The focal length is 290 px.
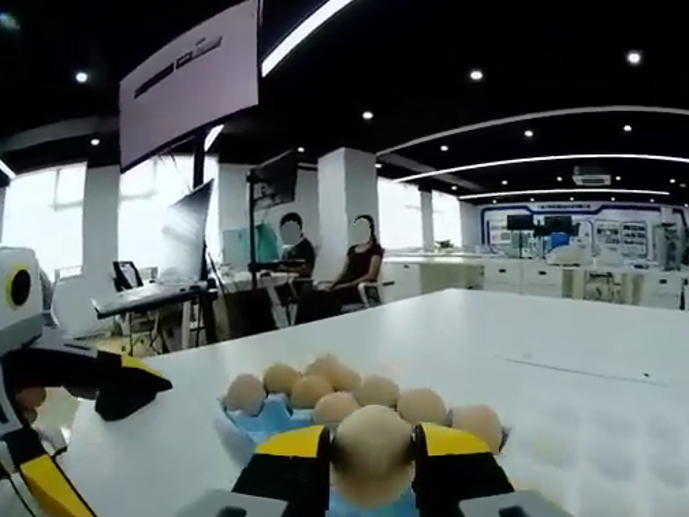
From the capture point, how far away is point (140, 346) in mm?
2628

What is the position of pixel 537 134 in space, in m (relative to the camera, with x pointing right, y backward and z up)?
(3.050, -3.618, 2.146)

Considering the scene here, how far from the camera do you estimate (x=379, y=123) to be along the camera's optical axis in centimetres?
400.6

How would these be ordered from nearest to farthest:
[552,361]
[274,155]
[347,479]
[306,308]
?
[347,479] → [552,361] → [306,308] → [274,155]

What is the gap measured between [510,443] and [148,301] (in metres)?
0.640

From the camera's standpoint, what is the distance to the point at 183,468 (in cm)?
17.2

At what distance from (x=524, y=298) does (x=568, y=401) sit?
0.732 m

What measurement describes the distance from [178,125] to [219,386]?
0.678 m

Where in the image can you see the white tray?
(669, 479)

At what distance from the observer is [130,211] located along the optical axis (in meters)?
3.599

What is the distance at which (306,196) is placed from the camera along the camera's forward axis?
5.536 metres

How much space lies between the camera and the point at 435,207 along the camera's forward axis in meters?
6.048

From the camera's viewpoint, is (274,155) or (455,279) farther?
(274,155)

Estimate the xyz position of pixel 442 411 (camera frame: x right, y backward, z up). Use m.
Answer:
(0.076, -0.195, -0.120)

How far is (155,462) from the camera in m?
0.170

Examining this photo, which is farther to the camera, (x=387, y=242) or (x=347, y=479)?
(x=387, y=242)

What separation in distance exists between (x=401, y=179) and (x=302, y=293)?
4351 millimetres

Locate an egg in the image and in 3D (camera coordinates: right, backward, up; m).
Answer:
[371,443], at (0.009, -0.095, -0.072)

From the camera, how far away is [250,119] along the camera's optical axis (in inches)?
144.11
